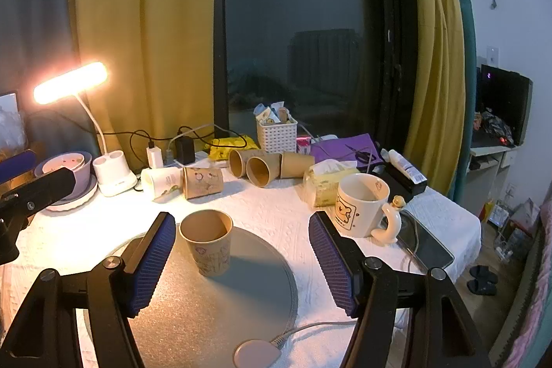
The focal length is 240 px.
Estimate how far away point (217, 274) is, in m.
0.320
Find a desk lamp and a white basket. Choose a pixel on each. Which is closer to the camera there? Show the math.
Desk lamp: pixel (114, 174), depth ≈ 55.5 cm
White basket: pixel (278, 137), depth ≈ 63.1 cm
Compare the depths: 55.5 < 63.1
Closer: desk lamp
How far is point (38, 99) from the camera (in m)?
0.326
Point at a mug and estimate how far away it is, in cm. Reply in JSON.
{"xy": [361, 208], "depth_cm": 35.0}
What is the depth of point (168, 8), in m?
0.473
